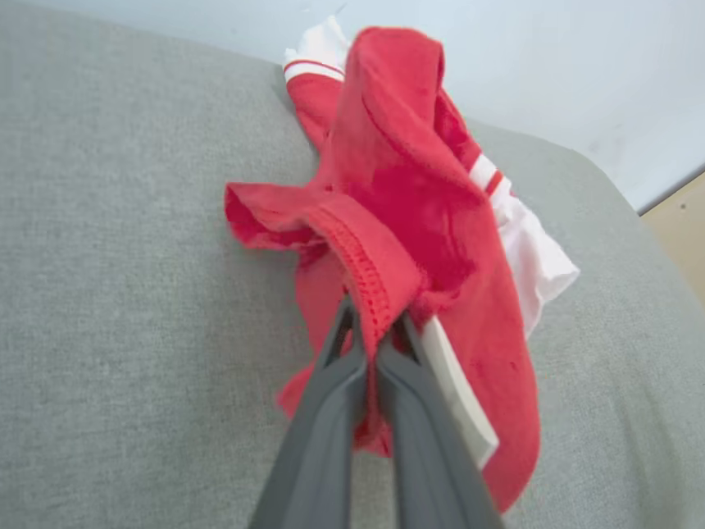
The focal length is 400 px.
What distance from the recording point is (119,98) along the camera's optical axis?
24.3 cm

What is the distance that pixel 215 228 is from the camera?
21.6 centimetres

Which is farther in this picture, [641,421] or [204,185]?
[641,421]

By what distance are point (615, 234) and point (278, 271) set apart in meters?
0.456

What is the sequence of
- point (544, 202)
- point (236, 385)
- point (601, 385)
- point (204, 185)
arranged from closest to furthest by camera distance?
point (236, 385) < point (204, 185) < point (601, 385) < point (544, 202)

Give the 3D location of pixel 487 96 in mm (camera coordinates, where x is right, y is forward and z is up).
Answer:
(246, 719, 308)

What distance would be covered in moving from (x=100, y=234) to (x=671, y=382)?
1.516 feet

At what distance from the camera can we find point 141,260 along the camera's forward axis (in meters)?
0.189

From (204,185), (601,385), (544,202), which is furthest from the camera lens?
(544,202)

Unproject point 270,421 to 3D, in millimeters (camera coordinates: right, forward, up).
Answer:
(-35, 176, -67)

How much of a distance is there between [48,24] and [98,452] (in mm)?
287

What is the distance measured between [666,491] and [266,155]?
0.364m

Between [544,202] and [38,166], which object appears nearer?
[38,166]

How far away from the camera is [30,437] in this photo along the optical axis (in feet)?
0.453

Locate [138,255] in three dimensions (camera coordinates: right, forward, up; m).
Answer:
(-0.100, 0.189, 0.004)

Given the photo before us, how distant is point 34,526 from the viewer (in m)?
0.127

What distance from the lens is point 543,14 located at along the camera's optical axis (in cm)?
60.1

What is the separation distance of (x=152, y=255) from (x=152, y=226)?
0.017 m

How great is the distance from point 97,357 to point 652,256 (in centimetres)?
61.2

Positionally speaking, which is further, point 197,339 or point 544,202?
point 544,202

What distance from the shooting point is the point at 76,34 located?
0.268m

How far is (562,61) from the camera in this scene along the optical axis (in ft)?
2.281

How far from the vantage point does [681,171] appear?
1.174m
